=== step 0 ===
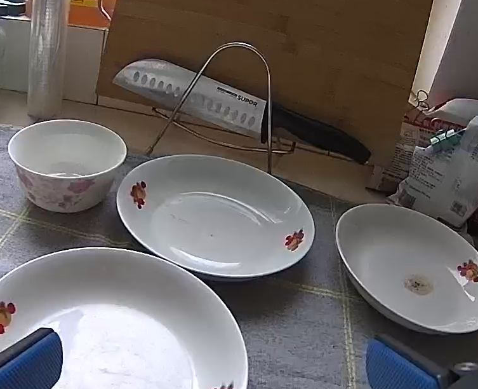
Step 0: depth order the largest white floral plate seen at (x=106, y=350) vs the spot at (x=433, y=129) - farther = spot at (x=433, y=129)
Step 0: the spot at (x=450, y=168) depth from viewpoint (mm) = 529
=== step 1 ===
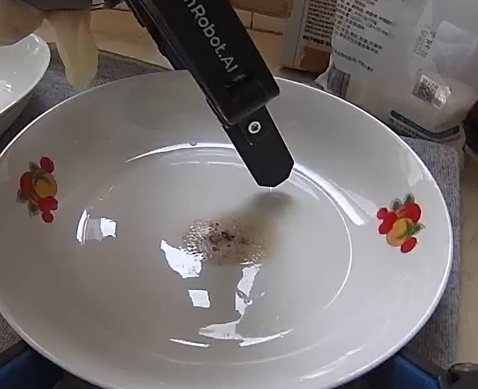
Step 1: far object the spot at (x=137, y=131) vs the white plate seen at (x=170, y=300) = spot at (x=137, y=131)
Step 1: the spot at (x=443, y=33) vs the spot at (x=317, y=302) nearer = spot at (x=317, y=302)
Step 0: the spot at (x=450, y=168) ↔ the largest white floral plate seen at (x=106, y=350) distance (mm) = 435
